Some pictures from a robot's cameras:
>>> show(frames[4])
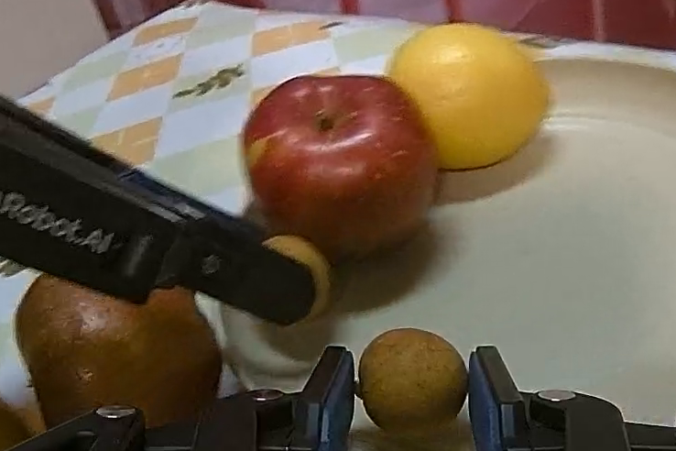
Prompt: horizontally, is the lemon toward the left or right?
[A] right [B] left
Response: [A] right

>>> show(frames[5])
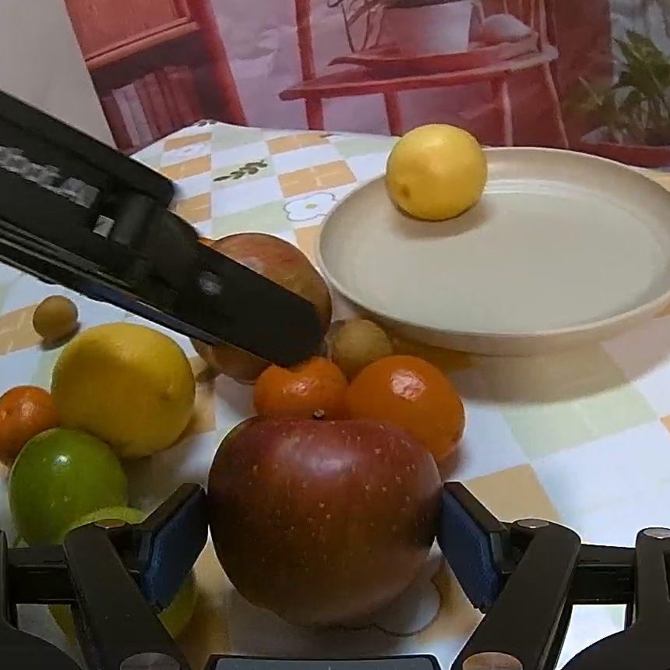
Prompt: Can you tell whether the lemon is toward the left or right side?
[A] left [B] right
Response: [B] right

